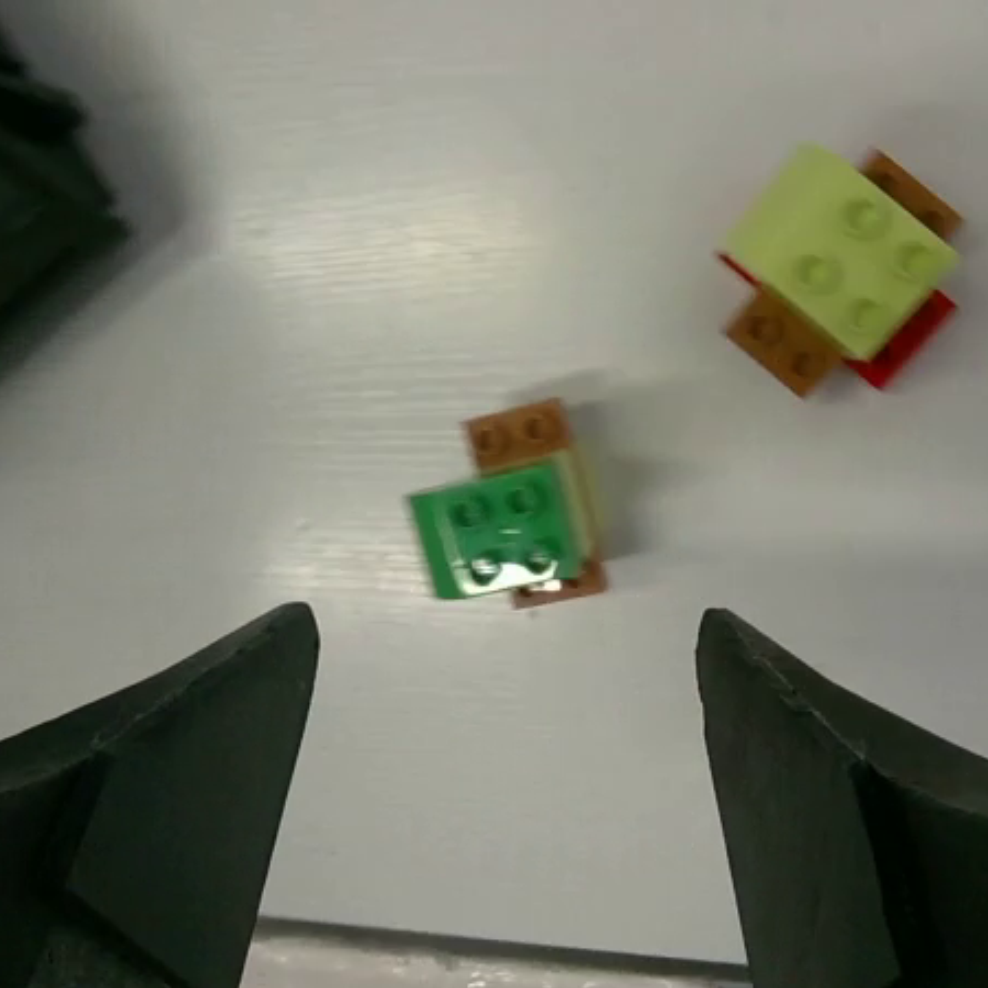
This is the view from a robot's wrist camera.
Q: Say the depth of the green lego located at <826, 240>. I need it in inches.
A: around 8.4 in
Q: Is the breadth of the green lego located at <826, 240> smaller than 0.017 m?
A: no
